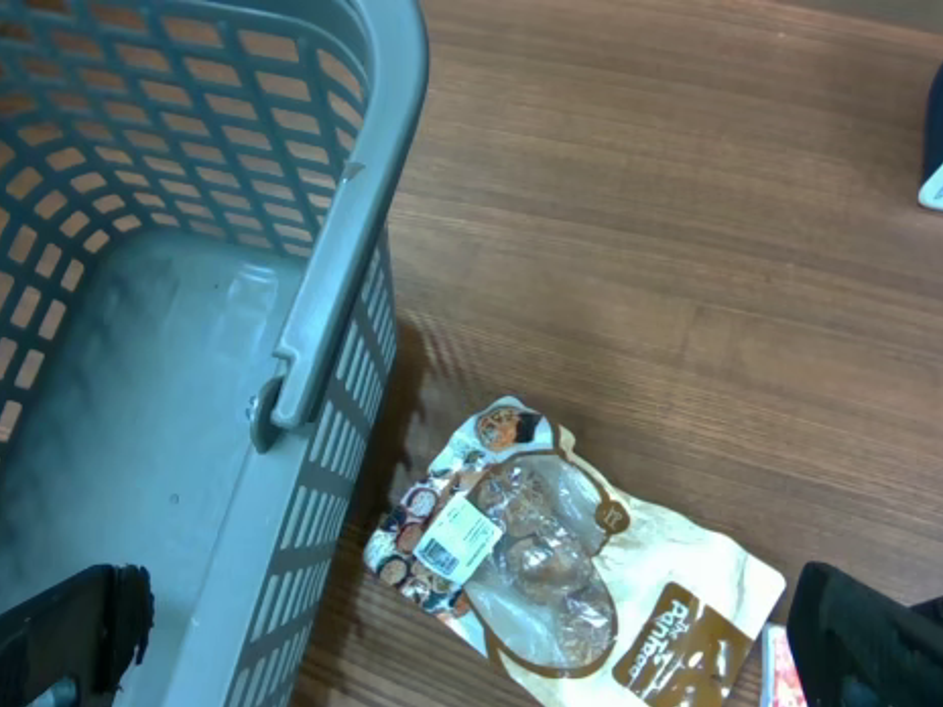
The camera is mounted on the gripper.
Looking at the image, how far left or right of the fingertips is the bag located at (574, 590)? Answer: 0.069 m to the right, roughly.
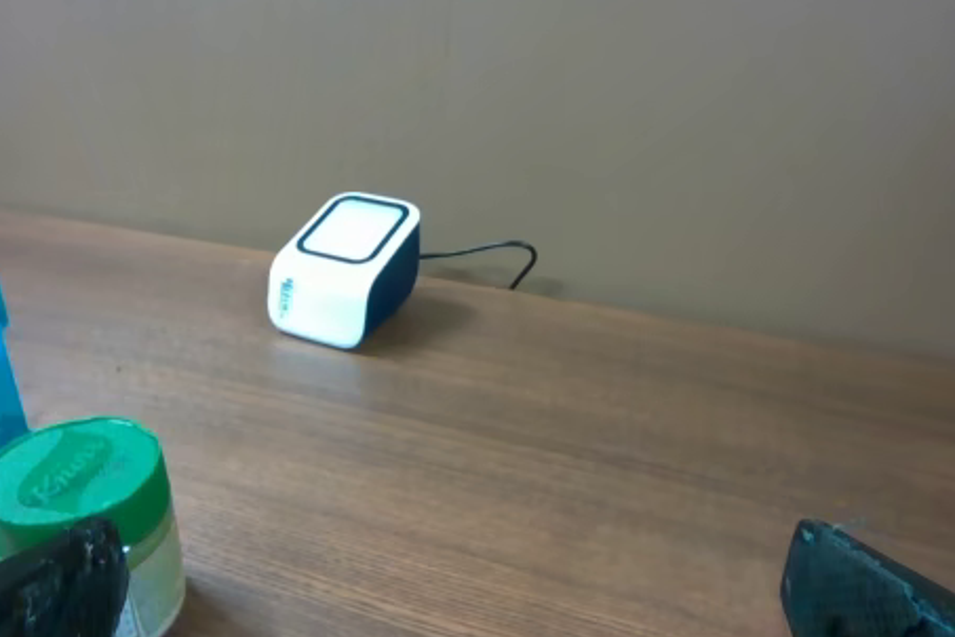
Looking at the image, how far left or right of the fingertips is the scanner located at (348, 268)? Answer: 0.084 m to the left, roughly.
